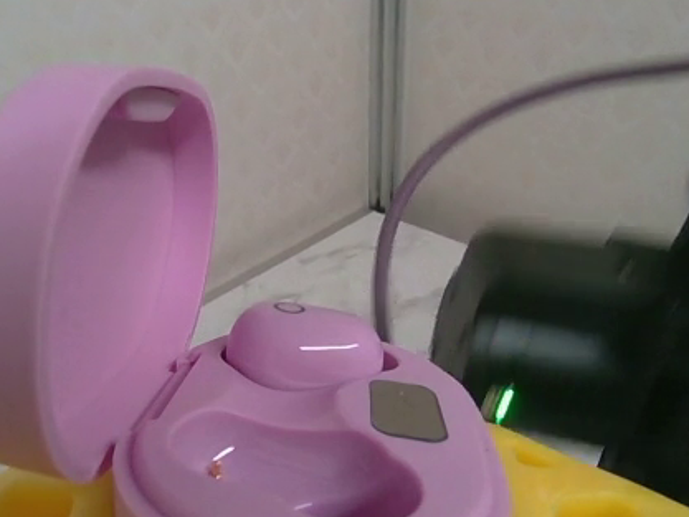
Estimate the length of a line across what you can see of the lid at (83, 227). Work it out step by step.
Physical size ≈ 3.5 cm
Edge pixels: (37, 470), (113, 69)
Apparent size = √((113 - 37)² + (470 - 69)²) = 408 px
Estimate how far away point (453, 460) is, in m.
0.065
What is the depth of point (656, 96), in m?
0.672
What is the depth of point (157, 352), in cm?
8.8
